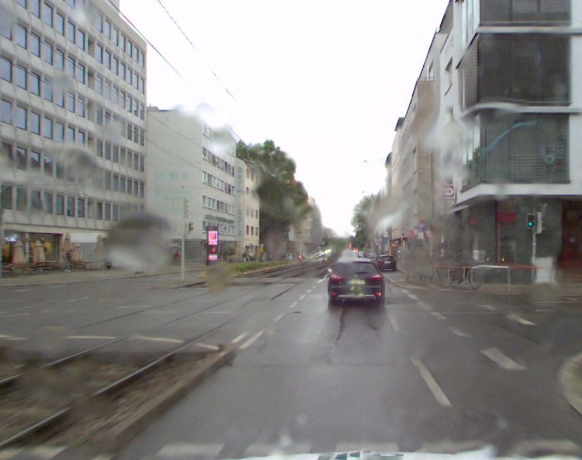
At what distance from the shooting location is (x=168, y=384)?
677cm

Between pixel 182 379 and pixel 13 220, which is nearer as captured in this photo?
pixel 182 379

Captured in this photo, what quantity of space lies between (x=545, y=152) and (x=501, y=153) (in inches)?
74.0

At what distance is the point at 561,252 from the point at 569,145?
14.6ft

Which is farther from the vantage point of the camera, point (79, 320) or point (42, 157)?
point (42, 157)

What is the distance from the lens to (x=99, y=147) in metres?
59.9

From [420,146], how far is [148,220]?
141 feet

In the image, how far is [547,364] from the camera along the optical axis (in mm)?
6784

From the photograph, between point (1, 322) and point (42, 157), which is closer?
point (1, 322)

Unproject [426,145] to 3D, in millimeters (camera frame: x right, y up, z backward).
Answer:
(10497, 6270, -39563)

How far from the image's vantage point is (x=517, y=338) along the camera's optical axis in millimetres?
9122

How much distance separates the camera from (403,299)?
18.2m

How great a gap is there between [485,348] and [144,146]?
67.9 m

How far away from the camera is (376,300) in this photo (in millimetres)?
15373

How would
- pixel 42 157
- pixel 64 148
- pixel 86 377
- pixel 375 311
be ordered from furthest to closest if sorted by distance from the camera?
pixel 64 148
pixel 42 157
pixel 375 311
pixel 86 377

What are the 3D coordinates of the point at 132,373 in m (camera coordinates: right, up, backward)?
(-2.31, -2.12, -8.18)

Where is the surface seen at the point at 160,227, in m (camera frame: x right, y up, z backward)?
(-16.45, 0.19, -71.61)

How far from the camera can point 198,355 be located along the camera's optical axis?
28.9 feet

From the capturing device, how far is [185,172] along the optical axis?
234 feet

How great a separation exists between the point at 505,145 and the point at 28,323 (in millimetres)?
18239

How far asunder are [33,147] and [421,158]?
32.5 m

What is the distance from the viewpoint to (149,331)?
11456 millimetres

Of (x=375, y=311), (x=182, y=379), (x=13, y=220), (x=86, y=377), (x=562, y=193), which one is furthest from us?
(x=13, y=220)
